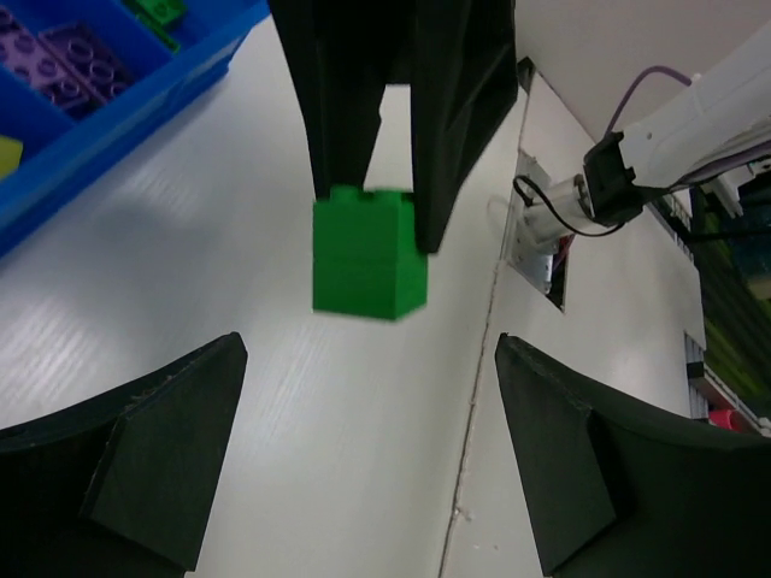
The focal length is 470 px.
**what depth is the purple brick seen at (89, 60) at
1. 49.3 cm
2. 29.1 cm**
2

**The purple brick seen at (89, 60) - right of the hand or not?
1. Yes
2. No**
2

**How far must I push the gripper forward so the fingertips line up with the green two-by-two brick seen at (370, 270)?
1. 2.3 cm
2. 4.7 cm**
1

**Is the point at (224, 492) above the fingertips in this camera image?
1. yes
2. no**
2

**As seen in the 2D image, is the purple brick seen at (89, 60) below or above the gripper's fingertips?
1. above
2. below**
1

